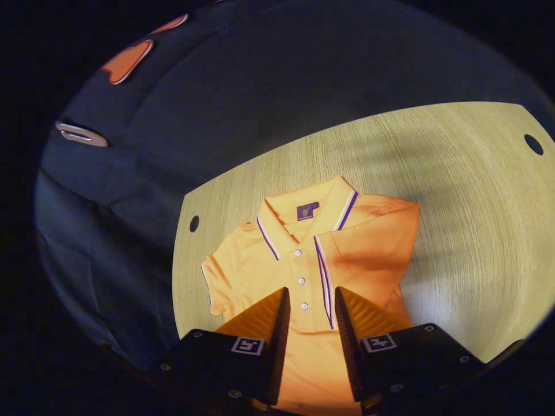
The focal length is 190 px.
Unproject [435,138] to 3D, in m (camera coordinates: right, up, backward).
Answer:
(0.246, 0.132, -0.199)

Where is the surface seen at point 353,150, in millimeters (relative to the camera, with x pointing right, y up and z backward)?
(127, 114, -288)

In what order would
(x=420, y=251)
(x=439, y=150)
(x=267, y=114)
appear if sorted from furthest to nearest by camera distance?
(x=267, y=114), (x=439, y=150), (x=420, y=251)

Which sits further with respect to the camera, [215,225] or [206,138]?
[215,225]

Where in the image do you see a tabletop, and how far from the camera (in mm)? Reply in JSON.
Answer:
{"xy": [194, 223], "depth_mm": 509}

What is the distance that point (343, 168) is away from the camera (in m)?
0.287

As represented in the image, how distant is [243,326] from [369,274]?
0.551 feet

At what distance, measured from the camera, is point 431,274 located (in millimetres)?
147

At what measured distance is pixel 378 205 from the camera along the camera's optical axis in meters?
0.224

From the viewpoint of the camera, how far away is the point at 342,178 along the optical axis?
271mm

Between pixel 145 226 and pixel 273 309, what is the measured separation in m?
0.809

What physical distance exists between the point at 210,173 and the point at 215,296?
14.49 inches

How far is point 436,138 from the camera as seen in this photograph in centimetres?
19.8

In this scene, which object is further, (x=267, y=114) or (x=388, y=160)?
(x=267, y=114)

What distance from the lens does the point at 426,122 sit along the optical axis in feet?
0.706

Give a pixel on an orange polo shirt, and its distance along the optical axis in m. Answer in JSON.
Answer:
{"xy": [258, 260], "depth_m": 0.302}

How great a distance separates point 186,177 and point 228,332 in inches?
21.20

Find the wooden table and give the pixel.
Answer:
(483, 231)

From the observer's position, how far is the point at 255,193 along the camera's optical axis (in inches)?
15.41

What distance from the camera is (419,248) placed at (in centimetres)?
17.1
